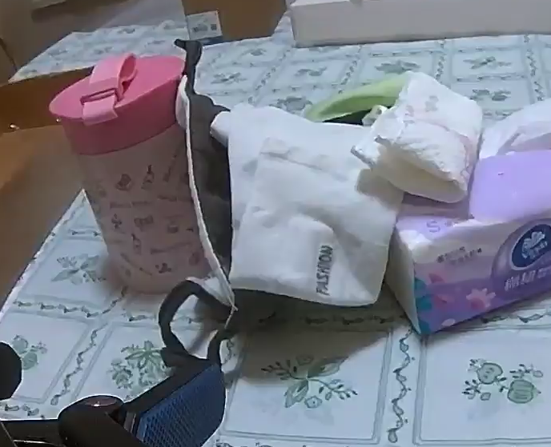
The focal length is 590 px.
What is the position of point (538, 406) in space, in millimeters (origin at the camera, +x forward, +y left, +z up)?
(257, -122, -89)

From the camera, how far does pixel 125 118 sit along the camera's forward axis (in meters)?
0.34

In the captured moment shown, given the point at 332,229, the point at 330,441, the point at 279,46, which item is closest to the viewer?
the point at 330,441

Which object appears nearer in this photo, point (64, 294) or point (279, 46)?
point (64, 294)

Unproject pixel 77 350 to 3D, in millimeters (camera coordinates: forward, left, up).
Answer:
(369, 131, -80)

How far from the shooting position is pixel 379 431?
0.896 ft

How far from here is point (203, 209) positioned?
1.000ft

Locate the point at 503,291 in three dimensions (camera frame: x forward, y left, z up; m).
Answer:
(0.299, -0.119, -0.037)

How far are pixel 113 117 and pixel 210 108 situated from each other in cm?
5.6

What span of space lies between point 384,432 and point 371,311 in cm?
8.2

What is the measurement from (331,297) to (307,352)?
0.05 m

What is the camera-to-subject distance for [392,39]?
28.07 inches

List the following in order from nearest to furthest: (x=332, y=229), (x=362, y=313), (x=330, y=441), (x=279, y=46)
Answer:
(x=330, y=441) → (x=332, y=229) → (x=362, y=313) → (x=279, y=46)

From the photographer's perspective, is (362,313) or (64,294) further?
(64,294)

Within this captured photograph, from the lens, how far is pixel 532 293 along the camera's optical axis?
30.5cm

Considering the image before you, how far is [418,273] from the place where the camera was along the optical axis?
282 mm

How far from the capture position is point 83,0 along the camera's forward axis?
71.27 inches

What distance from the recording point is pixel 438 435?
0.26m

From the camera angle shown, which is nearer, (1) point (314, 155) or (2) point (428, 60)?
(1) point (314, 155)

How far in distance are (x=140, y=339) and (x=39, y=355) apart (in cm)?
7.5

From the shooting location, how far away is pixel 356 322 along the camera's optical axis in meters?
0.33

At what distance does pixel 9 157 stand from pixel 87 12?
4.483ft

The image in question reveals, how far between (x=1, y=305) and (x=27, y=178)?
104 millimetres
